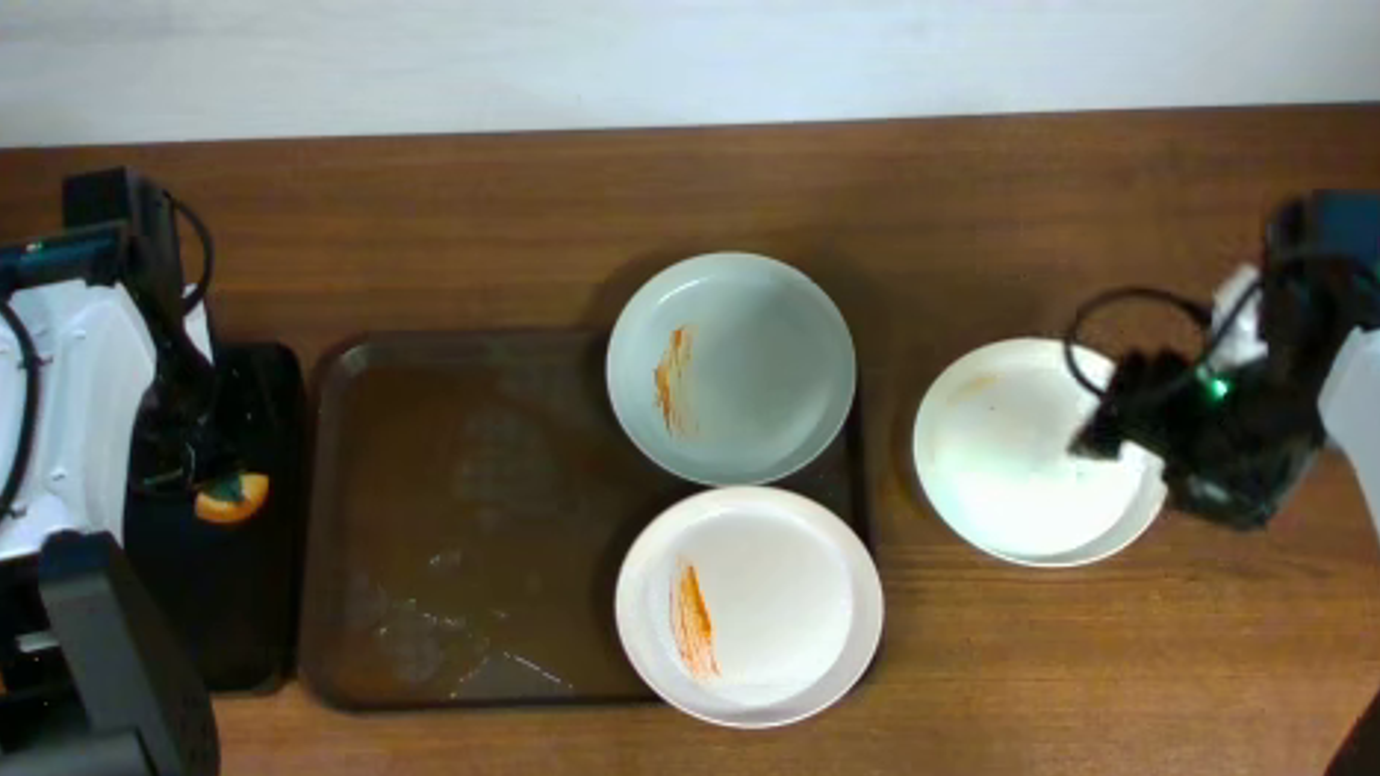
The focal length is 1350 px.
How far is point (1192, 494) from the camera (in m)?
0.792
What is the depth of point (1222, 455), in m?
0.753
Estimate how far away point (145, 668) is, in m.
0.517
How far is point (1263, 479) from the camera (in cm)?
78.6
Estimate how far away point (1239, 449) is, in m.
0.739
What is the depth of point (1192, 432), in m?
0.763
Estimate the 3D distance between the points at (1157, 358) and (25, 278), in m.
0.605
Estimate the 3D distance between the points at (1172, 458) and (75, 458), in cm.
57.0
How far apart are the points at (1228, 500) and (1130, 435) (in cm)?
7.2
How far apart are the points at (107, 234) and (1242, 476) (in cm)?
62.8
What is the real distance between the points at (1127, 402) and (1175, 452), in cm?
4.3
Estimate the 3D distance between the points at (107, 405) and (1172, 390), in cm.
56.8
